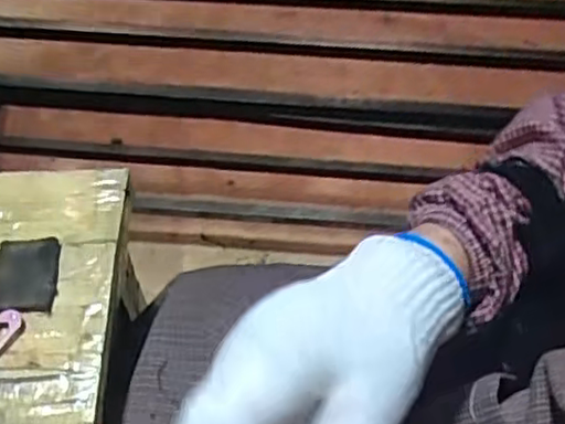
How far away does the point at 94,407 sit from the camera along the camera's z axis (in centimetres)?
49.1

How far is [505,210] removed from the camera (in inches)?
14.15

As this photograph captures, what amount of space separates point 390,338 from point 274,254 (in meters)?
0.90

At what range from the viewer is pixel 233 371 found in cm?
31.7

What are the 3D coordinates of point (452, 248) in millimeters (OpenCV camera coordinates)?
(80, 17, 358)

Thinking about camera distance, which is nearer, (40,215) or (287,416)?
(287,416)

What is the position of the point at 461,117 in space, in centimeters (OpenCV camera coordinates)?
(21.6, -11.4, 91.7)

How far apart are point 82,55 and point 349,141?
464 mm

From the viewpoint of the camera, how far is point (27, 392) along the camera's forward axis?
50.0 cm

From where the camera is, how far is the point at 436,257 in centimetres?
34.7

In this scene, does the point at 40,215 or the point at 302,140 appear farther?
the point at 302,140

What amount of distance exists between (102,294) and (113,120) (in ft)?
2.60

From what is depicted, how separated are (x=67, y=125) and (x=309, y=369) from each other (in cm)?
110.3

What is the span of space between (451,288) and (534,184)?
0.09m

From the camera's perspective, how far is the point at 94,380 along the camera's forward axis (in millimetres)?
501

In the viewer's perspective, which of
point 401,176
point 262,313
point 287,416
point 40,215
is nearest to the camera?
point 287,416

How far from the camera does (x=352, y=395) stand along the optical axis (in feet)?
1.03

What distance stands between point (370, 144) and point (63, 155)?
0.50m

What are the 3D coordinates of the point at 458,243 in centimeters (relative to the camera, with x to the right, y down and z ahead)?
(8.3, 1.5, 35.9)

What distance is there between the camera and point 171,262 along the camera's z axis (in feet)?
3.92

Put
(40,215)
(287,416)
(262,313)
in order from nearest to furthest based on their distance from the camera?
(287,416)
(262,313)
(40,215)

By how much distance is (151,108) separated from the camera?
4.012 feet

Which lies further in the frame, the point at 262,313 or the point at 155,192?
the point at 155,192
